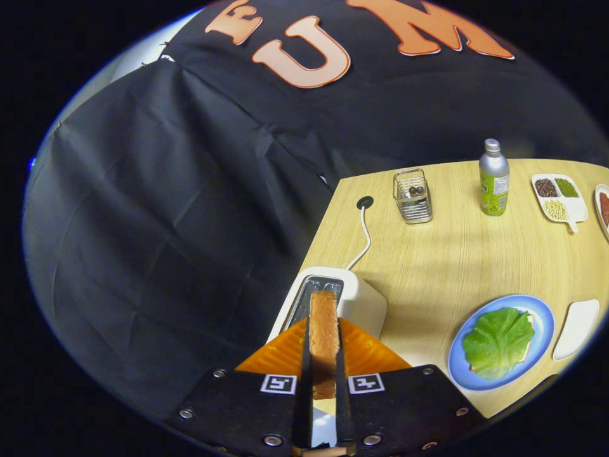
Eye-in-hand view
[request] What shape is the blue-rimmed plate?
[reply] Oval
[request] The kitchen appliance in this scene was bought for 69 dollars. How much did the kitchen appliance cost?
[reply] It cost 69 dollars.
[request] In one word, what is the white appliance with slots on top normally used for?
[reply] Toasting
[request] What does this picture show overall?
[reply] A gripper holds a brown slice of bread above a white toaster beside a wooden table with a plate of lettuce, a bottle and small dishes, against a black cloth backdrop with large letters.
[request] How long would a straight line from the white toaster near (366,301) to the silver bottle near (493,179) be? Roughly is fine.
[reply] Approx. 0.33 meters.
